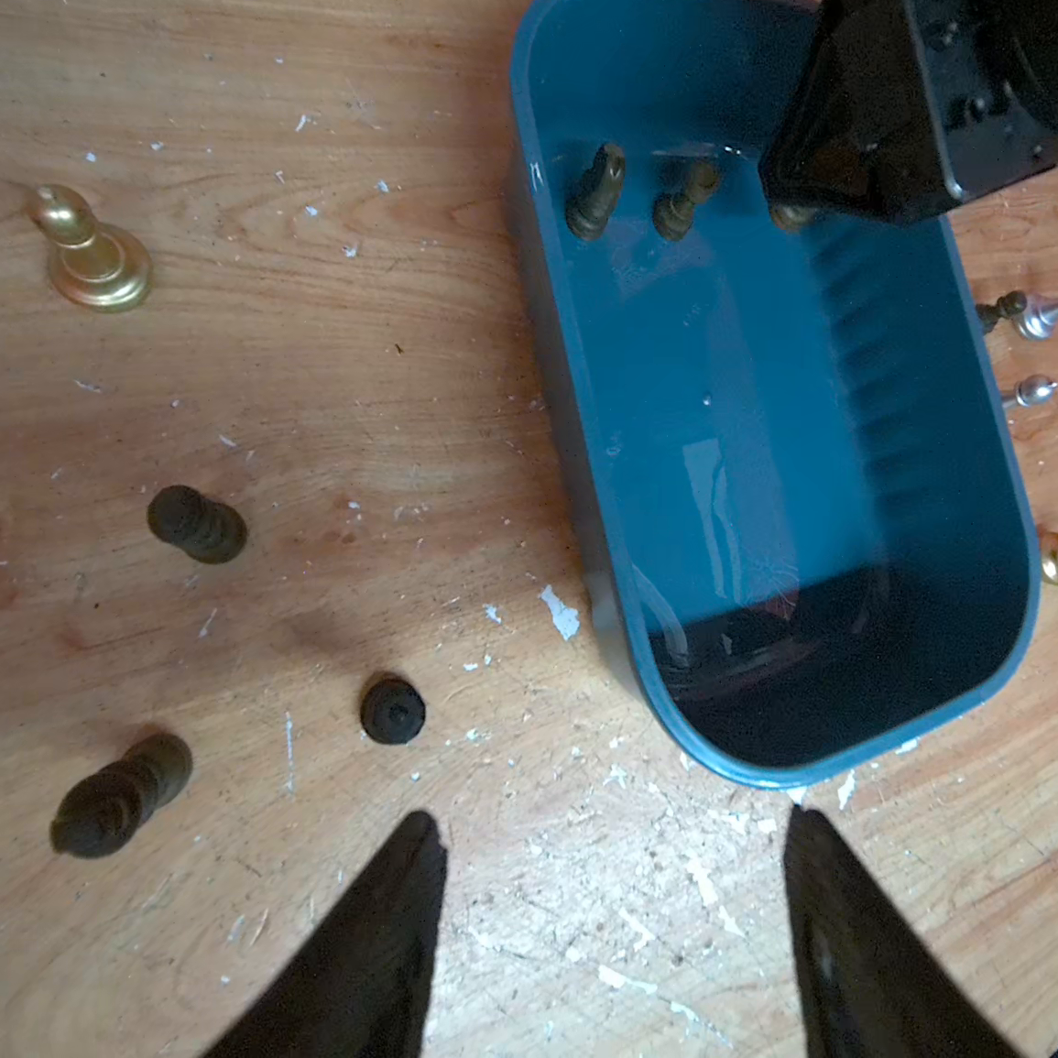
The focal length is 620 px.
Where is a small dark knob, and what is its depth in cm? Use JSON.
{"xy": [195, 521], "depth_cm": 15.1}
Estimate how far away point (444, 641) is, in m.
0.207
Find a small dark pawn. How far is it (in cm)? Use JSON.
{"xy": [110, 803], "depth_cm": 13.2}
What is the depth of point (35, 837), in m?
0.162
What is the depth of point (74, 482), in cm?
17.8
